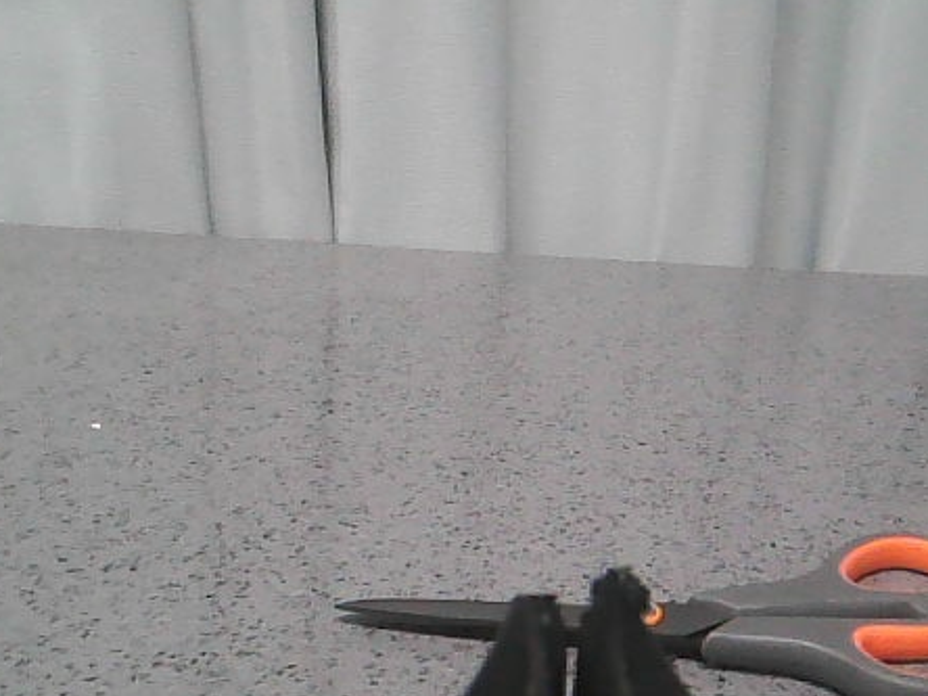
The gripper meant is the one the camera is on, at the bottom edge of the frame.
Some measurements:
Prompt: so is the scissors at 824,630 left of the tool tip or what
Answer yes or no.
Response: No

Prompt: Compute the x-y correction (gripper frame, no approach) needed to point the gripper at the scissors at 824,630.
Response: Right by 69 millimeters, then down by 88 millimeters

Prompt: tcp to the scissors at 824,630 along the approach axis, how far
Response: 136 millimeters

